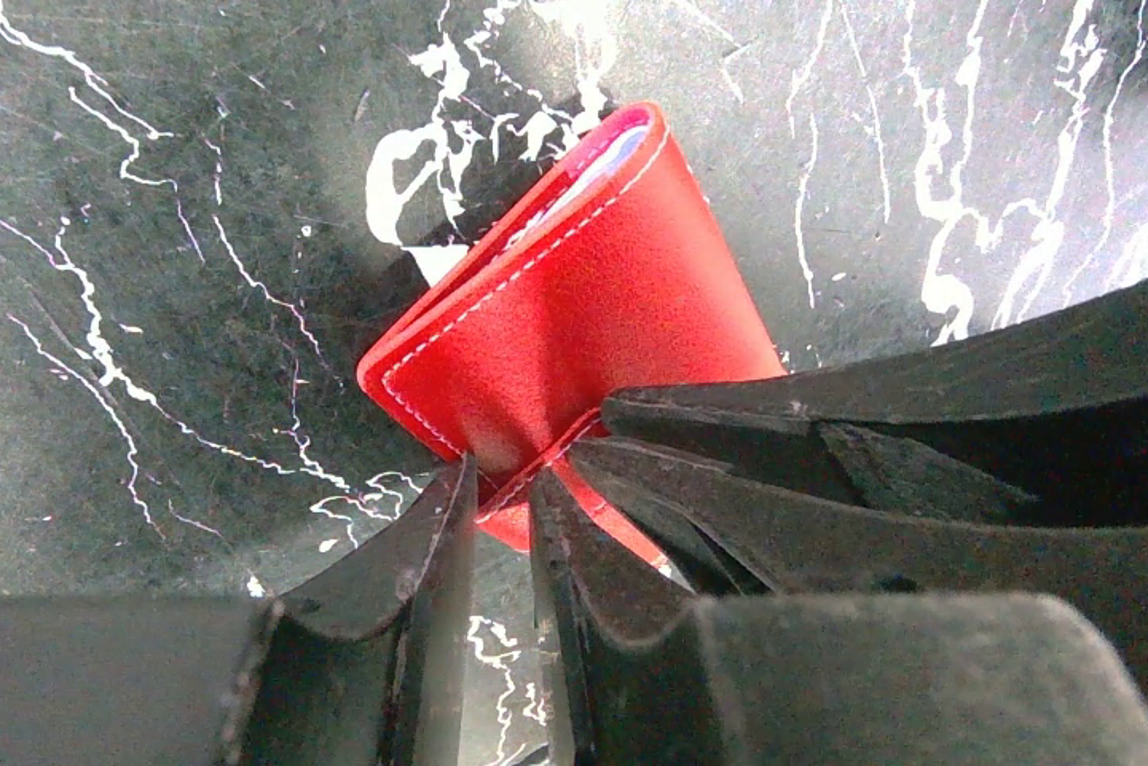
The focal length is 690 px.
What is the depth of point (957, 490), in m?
0.088
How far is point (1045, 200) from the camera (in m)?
0.214
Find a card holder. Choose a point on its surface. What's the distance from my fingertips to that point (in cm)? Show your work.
Where the fingertips would meet: at (497, 472), depth ≈ 14.9 cm
Card holder: at (593, 304), depth ≈ 13.2 cm
Forward = object depth − fingertip depth = 13.2 − 14.9 = -1.7 cm
Right of the fingertips ≈ 1.9 cm
Down from the fingertips ≈ -3.4 cm
Straight-line distance = √(forward² + right² + down²) = √((-1.7)² + 1.9² + (-3.4)²) = 4.2 cm
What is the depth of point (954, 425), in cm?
8.0
